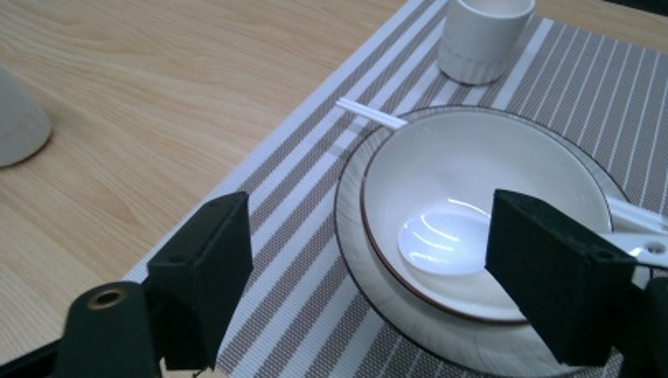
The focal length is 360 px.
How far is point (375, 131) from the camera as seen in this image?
25.0 centimetres

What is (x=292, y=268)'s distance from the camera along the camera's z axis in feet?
0.759

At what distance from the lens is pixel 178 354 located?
0.069 meters

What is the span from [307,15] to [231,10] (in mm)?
85

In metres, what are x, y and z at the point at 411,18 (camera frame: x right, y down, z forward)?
(0.084, -0.185, 0.387)

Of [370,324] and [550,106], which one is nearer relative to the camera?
[370,324]

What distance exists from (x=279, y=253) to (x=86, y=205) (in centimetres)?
14.7

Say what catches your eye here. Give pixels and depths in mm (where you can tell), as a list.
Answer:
- white spoon [439, 241]: 205 mm
- plate [386, 294]

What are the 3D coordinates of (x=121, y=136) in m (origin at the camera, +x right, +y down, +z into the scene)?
(-0.174, -0.043, 0.295)

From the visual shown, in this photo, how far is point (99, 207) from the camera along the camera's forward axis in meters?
0.258

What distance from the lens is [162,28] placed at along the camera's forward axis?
37.7cm

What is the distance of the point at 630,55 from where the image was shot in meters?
0.350

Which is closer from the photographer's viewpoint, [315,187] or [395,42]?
[315,187]

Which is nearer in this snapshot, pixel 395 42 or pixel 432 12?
pixel 395 42

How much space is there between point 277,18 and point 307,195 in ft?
0.753

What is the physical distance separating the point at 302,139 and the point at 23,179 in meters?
0.212

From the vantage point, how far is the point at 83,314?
5.9cm

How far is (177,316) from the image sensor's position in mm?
67
